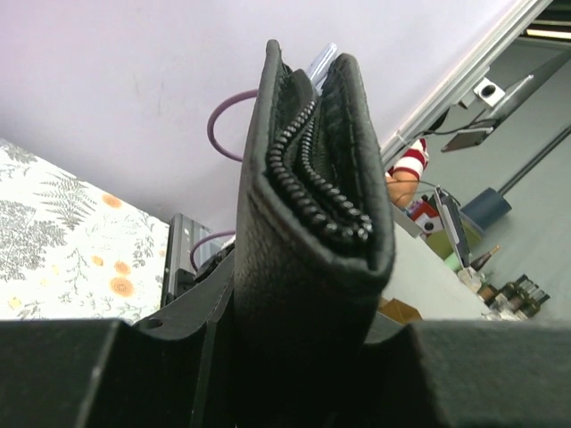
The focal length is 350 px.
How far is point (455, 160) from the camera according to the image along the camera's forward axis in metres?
3.185

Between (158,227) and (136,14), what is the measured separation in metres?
0.381

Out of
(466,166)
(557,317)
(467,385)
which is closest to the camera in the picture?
(467,385)

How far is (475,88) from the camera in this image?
0.739m

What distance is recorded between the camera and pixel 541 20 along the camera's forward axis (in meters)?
3.040

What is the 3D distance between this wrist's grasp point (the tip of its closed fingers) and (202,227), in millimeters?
692

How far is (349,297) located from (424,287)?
270.7 cm

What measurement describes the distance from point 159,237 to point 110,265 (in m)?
0.150

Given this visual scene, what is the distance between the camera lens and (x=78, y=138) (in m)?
0.652

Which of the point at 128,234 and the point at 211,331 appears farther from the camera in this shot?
the point at 128,234

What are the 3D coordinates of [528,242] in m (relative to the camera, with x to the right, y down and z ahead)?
(1.759, 0.181, 2.432)

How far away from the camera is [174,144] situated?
2.301 feet

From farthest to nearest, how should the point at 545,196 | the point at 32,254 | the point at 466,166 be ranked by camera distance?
the point at 466,166
the point at 545,196
the point at 32,254

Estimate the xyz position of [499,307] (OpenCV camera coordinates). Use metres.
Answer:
(1.394, 0.569, 2.187)

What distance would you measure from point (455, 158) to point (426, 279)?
1.325 m

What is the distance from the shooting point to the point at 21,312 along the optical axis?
388 mm

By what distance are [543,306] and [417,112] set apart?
2115mm

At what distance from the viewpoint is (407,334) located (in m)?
0.034

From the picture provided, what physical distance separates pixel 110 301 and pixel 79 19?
1.497 ft

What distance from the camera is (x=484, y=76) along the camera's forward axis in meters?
0.734

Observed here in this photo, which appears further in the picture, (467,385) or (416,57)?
(416,57)

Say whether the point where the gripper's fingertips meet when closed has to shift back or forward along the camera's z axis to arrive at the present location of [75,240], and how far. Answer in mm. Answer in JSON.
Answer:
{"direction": "forward", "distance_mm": 376}

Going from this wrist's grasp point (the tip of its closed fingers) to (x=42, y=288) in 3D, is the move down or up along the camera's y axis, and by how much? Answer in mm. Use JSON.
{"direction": "down", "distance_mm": 70}

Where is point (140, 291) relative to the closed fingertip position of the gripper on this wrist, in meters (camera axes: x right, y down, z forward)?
(-0.211, 0.096, 0.387)

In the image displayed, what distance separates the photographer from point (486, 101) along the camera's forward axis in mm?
729

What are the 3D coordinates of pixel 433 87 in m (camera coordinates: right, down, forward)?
(0.340, -0.285, 0.763)
